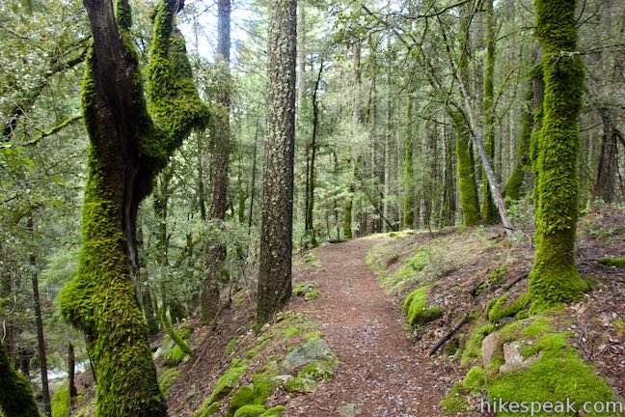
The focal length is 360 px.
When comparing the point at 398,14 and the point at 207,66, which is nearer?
the point at 398,14

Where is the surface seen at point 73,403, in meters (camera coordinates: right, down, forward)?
(-8.12, 6.61, 12.29)

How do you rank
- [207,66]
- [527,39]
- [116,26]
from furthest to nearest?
[207,66]
[527,39]
[116,26]

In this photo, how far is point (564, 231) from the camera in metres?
3.98

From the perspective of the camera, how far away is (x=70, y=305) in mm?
3949

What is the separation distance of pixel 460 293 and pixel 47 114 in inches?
321

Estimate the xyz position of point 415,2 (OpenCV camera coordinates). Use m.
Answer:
(1.70, -3.41, 5.98)

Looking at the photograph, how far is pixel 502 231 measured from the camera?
30.8 ft

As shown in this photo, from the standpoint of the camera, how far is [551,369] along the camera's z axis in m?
3.14

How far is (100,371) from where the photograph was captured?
377cm

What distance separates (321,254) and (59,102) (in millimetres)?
9839

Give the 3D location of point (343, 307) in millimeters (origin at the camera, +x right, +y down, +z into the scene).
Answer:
(656, 2068, 7555)

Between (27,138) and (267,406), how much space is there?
636cm

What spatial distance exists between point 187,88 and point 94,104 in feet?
5.07

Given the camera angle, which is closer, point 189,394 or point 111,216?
point 111,216

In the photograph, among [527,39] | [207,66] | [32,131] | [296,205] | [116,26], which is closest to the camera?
[116,26]

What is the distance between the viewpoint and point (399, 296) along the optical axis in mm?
8016

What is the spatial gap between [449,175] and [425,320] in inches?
458

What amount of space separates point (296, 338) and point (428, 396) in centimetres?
232

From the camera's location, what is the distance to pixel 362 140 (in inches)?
626

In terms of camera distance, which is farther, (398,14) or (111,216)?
(398,14)

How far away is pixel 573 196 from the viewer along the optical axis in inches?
155

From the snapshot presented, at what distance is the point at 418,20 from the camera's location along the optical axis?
561 cm
